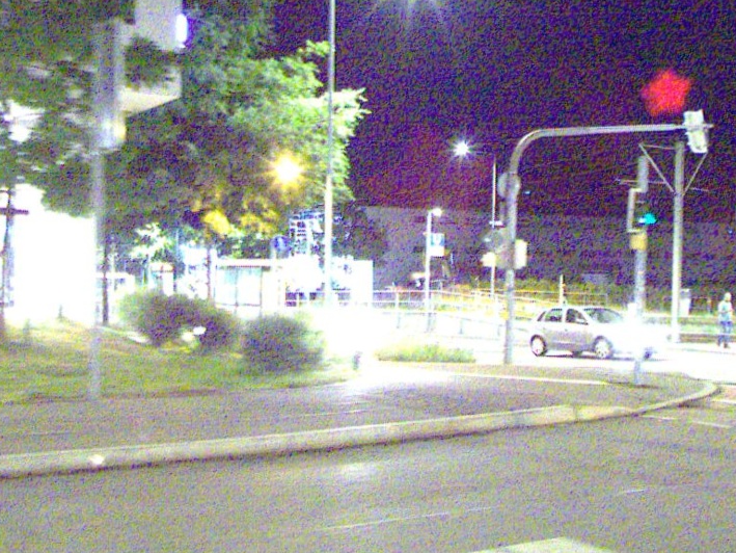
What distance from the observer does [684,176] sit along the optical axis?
4178cm

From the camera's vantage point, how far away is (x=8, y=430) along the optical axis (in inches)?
321

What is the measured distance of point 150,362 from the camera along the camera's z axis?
13.9 m

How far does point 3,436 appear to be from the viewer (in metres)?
7.91

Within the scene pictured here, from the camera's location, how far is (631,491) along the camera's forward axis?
7601mm

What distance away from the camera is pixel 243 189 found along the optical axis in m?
31.6

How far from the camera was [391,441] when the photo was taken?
9526 millimetres

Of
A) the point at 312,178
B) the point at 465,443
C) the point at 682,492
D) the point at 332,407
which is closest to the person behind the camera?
the point at 682,492

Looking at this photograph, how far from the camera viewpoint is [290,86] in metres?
31.6

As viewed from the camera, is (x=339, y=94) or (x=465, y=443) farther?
(x=339, y=94)

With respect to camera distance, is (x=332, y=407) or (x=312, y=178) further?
(x=312, y=178)

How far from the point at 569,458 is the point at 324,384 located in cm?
381

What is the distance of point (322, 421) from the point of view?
376 inches

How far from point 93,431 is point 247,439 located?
1.31 metres

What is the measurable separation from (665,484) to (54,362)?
8199 millimetres

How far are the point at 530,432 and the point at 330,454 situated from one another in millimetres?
2742

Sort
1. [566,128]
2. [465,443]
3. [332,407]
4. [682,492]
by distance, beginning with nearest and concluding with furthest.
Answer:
[682,492] → [465,443] → [332,407] → [566,128]

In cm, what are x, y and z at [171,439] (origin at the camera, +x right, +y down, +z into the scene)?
(-164, 130, 834)

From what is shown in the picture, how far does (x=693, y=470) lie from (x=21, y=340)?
10.1 meters

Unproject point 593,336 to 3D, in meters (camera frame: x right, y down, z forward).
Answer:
(5.93, 1.57, 28.73)

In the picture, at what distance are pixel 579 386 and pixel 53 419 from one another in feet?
27.2

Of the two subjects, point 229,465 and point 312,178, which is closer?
point 229,465

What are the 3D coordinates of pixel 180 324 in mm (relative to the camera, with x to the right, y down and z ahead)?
(-3454, 849, 18418)
